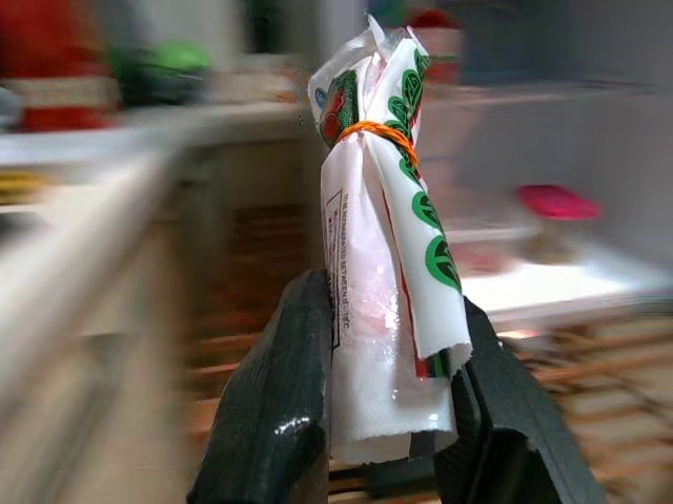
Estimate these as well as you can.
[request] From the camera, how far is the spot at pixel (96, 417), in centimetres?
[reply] 31.6 cm
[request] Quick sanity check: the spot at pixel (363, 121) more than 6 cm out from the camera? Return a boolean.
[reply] true
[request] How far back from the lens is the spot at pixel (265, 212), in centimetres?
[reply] 86.1 cm
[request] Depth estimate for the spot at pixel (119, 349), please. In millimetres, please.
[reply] 375 mm
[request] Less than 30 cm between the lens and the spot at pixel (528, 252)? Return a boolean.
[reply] false
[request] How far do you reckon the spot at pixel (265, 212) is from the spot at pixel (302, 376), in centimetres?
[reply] 81.5 cm
